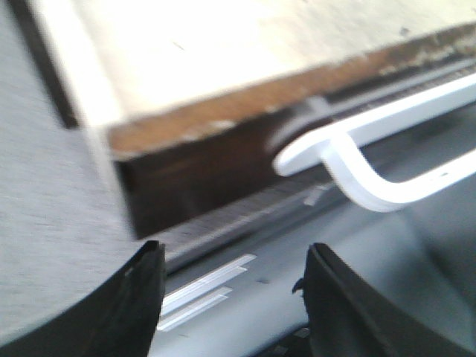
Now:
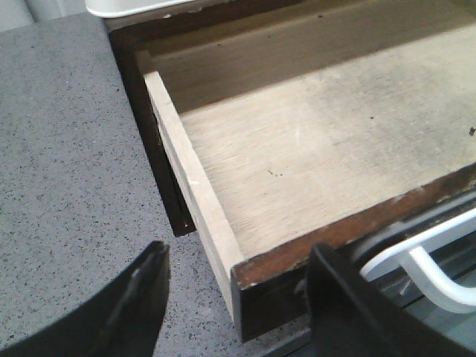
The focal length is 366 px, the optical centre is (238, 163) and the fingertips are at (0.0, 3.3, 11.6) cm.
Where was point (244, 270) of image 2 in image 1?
[118, 134]
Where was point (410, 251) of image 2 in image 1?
[334, 141]
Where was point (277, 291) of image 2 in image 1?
[175, 173]
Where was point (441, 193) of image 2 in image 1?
[385, 63]
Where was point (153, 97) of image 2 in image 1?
out of view
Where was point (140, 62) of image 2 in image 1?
out of view
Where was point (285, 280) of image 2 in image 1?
[184, 157]
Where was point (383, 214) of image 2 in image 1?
[316, 81]
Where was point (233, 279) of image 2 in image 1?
[103, 145]
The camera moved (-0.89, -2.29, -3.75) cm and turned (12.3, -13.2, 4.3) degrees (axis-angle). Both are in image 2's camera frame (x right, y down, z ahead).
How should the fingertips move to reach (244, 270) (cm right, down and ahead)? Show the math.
Same point in image 1: (118, 134)
Lens distortion: small
Corrected for the turn = (118, 134) rotated by (-12.3, 13.2, -4.3) degrees = (207, 218)
Shift in y = 218 − 270 = -52 px
Pixels from centre = 218 − 163 = 55 px
Depth = (focal length × move down − pixels from centre × move ahead) ÷ shift = (366 × (-2.29) − 55 × (-3.75)) ÷ (-52) = (-838.14 − (-206.25)) ÷ (-52) = -631.89 ÷ (-52) = 12.2 cm
Right of the camera = (x − centre x) × depth ÷ focal length = (244 − 238) × 12.2 ÷ 366 = 0.2 cm
Down from the camera = (y − centre y) × depth ÷ focal length = (270 − 163) × 12.2 ÷ 366 = 3.6 cm
Offset = (right, down, depth) − fingertips = (0.2, 3.6, 12.2) − (0.0, 3.3, 11.6) = (0.2, 0.3, 0.6) cm
If I closed now, would that point be between the fingertips? yes
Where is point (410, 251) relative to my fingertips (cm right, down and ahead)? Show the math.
Same point in image 1: (334, 141)
Lens distortion: small
Corrected for the turn = (334, 141) rotated by (-12.3, 13.2, -4.3) degrees = (434, 211)
Shift in y = 211 − 251 = -40 px
Pixels from centre = 211 − 163 = 48 px
Depth = (focal length × move down − pixels from centre × move ahead) ÷ shift = (366 × (-2.29) − 48 × (-3.75)) ÷ (-40) = (-838.14 − (-180)) ÷ (-40) = -658.14 ÷ (-40) = 16.5 cm
Right of the camera = (x − centre x) × depth ÷ focal length = (410 − 238) × 16.5 ÷ 366 = 7.8 cm
Down from the camera = (y − centre y) × depth ÷ focal length = (251 − 163) × 16.5 ÷ 366 = 4.0 cm
Offset = (right, down, depth) − fingertips = (7.8, 4.0, 16.5) − (0.0, 3.3, 11.6) = (7.8, 0.7, 4.9) cm
If I closed now, would that point be between the fingertips? no
